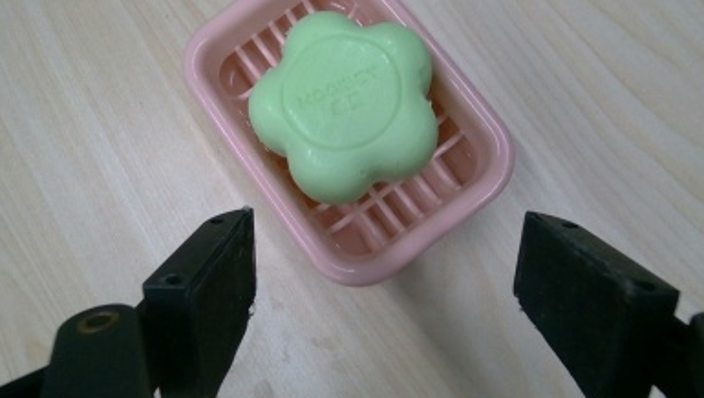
measured depth of pixel (86, 35): 198 mm.
dist pixel (397, 283) to pixel (277, 261): 53 mm.
pixel (397, 283) distance from viewpoint: 169 mm.
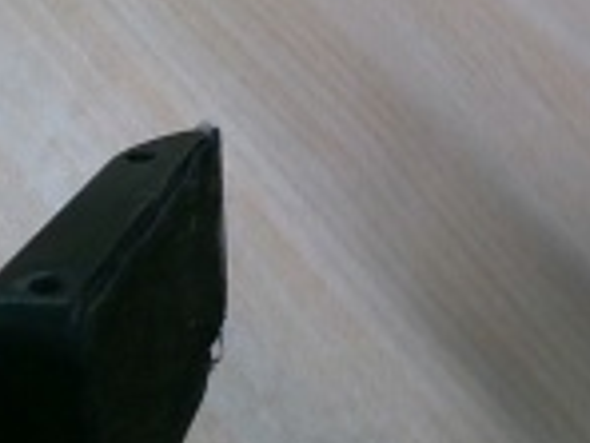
measured depth of pixel (49, 145): 163 mm.
dist pixel (376, 393) to pixel (528, 29): 65 mm.
pixel (528, 29) distance from viewpoint: 139 mm.
